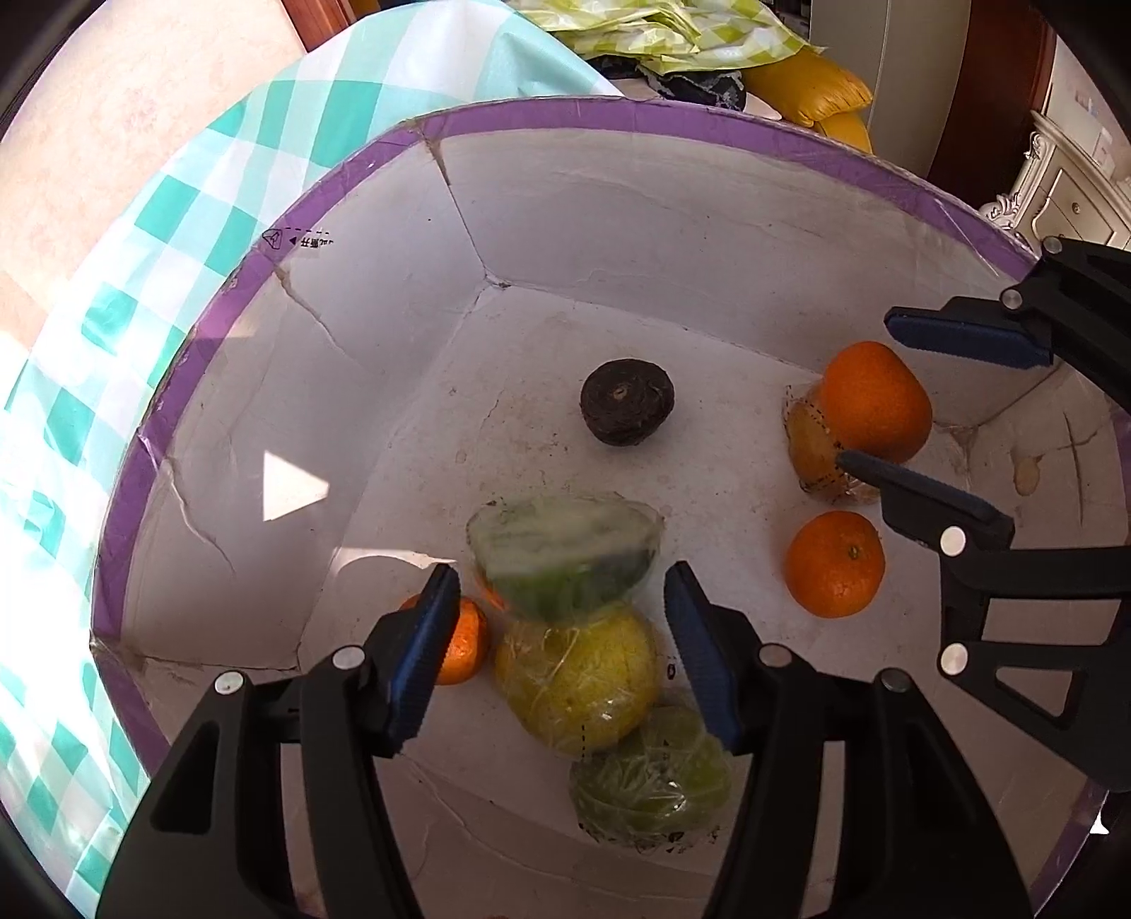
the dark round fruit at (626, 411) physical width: 0.040m
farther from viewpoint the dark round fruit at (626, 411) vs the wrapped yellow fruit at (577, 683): the dark round fruit
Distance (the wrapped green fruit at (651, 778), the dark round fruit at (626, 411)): 0.134m
